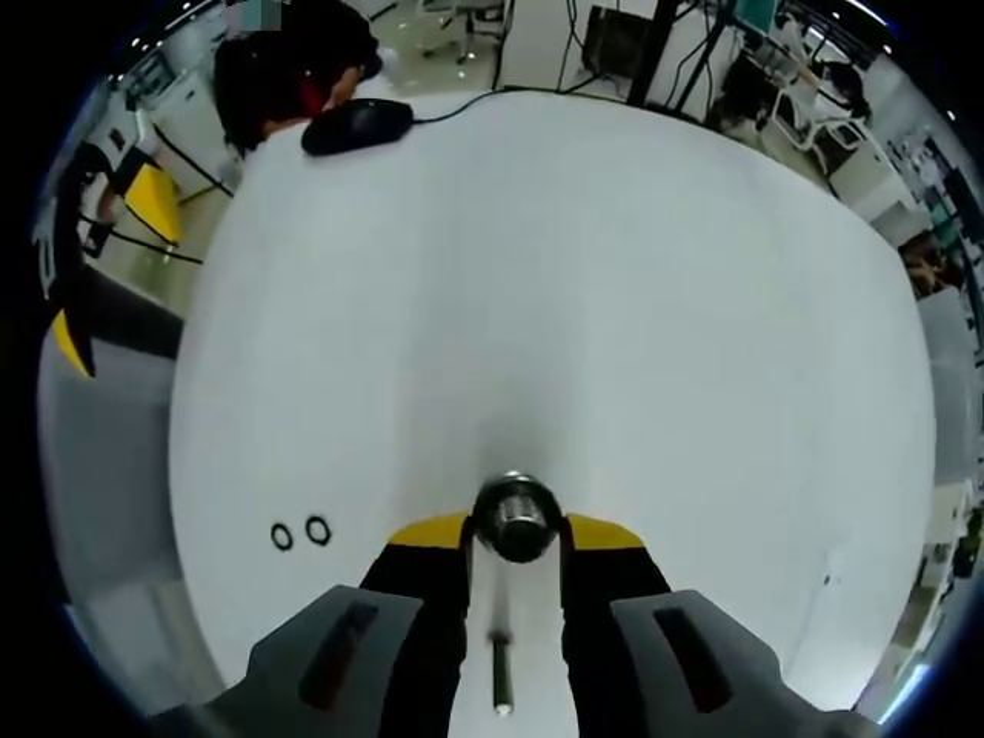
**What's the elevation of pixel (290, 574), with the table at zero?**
0.000m

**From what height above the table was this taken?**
0.167m

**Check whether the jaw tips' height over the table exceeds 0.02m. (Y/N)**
Y

